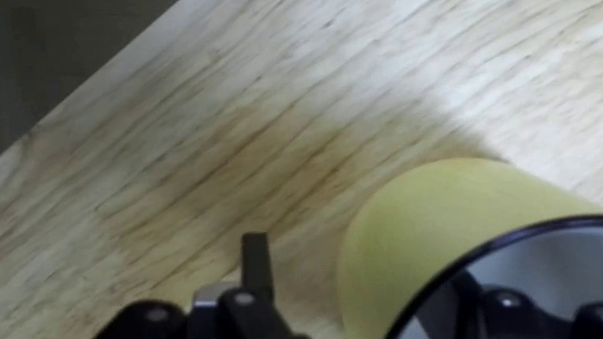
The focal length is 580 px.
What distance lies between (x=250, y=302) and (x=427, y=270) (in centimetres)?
4.8

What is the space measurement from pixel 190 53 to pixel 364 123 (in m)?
0.065

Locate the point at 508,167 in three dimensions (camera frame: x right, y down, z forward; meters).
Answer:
(0.069, 0.000, 0.204)

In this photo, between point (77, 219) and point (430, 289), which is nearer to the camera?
point (430, 289)

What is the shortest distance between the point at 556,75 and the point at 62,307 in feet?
0.651

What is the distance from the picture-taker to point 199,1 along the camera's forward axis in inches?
7.53

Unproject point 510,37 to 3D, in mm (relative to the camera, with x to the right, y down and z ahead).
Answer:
(69, -44, 205)

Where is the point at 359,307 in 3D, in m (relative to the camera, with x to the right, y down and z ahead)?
(0.017, 0.042, 0.174)

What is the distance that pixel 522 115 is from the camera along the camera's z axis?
0.698 ft

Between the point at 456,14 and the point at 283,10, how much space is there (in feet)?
0.189

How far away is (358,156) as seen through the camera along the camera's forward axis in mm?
210

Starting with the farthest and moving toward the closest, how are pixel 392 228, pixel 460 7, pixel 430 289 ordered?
1. pixel 460 7
2. pixel 392 228
3. pixel 430 289

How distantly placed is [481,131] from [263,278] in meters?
0.111

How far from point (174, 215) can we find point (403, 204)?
82mm

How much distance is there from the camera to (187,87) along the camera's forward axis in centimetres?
19.8

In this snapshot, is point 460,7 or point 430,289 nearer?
point 430,289

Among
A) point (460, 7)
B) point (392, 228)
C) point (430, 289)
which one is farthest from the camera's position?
point (460, 7)

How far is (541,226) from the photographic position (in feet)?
0.452

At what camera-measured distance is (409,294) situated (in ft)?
0.475

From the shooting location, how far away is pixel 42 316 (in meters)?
0.213

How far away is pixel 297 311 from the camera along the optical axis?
0.734ft

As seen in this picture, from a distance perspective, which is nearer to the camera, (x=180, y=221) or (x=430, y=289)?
(x=430, y=289)

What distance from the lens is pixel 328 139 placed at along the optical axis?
0.208 metres
